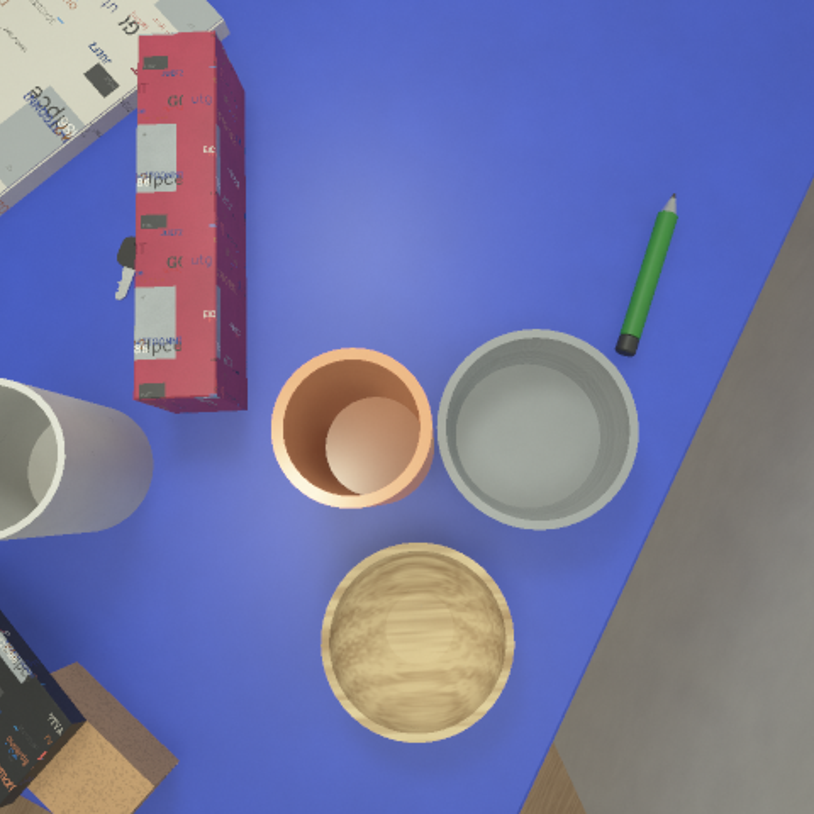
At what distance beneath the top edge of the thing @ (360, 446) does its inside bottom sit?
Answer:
around 11 centimeters
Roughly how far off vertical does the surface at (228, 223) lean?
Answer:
around 0°
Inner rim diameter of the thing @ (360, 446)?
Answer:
around 6 centimeters
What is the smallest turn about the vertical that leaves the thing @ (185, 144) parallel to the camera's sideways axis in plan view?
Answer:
around 88°
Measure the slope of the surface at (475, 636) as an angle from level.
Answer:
around 43°
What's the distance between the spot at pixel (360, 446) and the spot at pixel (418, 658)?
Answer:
around 12 centimeters
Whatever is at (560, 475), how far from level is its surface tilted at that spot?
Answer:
around 0°
